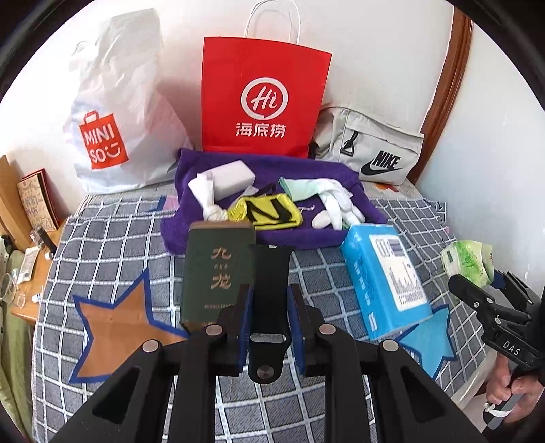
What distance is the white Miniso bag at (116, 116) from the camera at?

The white Miniso bag at (116, 116) sits about 0.200m away.

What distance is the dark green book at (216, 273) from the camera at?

The dark green book at (216, 273) sits about 0.197m away.

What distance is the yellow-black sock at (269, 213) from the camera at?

The yellow-black sock at (269, 213) sits about 0.318m away.

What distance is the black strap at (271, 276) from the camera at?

The black strap at (271, 276) sits about 0.126m away.

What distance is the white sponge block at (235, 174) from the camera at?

The white sponge block at (235, 174) sits about 0.349m away.

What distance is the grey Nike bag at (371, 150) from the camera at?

The grey Nike bag at (371, 150) sits about 0.419m away.

